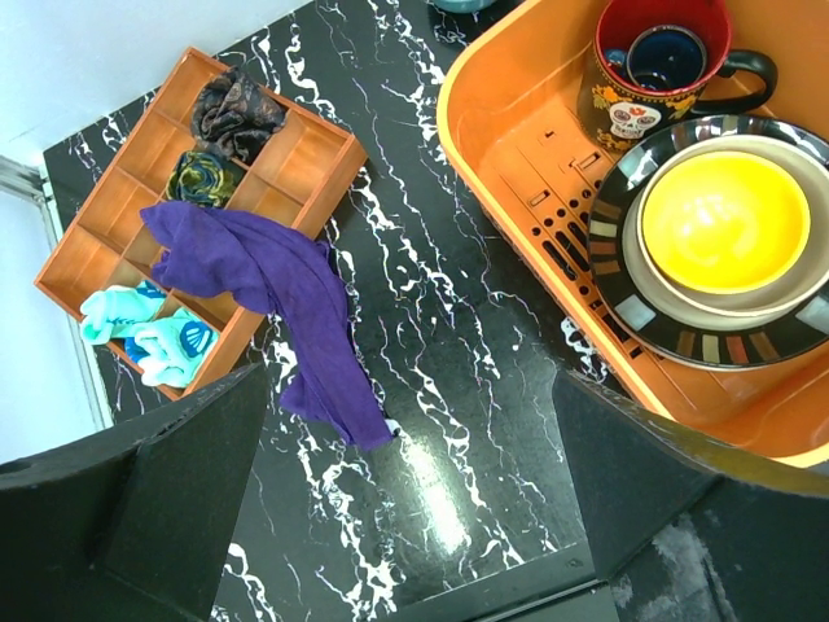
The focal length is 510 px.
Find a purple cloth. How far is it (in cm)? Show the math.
Pixel: (242, 253)
Edge pixels: (178, 200), (373, 394)
Size in the image = √((373 - 178)² + (394 - 200)²) = 275 px
Physical size ≈ 29.1 cm
Depth = focal length · physical size / size in the image = 510 · 29.1 / 275 = 54.0 cm
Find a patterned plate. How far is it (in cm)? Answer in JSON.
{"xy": [798, 331], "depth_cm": 40.1}
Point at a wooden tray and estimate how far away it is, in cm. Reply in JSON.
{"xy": [306, 167], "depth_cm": 59.9}
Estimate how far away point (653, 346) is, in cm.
43.1
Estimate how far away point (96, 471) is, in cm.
7.1
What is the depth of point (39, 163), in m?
0.696
